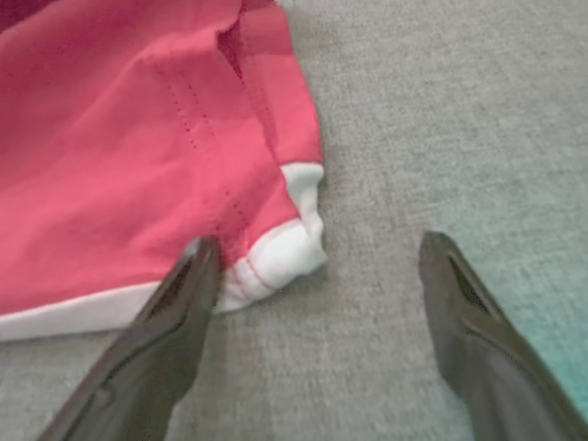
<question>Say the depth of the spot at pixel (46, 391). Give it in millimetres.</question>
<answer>97 mm</answer>
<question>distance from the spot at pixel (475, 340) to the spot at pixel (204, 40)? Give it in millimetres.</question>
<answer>97 mm</answer>
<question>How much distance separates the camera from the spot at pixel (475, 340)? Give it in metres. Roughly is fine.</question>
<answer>0.08 m</answer>
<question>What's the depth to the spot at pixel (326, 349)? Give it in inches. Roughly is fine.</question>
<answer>4 in</answer>
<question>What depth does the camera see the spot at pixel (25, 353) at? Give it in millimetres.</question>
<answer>102 mm</answer>
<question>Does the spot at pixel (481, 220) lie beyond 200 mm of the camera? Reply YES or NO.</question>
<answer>NO</answer>
